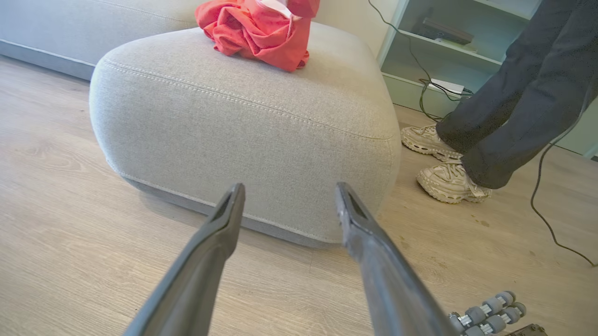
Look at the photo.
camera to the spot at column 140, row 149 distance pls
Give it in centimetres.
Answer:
about 40 cm
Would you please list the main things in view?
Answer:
Grey upholstered seat, red cloth, shelves, cable, person's legs, shoes, wooden floor, gripper fingers, and a grey roller-like object.
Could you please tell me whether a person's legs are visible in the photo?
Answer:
Yes, a person's legs are visible on the right.
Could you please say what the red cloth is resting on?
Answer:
The red cloth is resting on the grey upholstered seat.
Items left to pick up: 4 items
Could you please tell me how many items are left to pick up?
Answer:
4 items
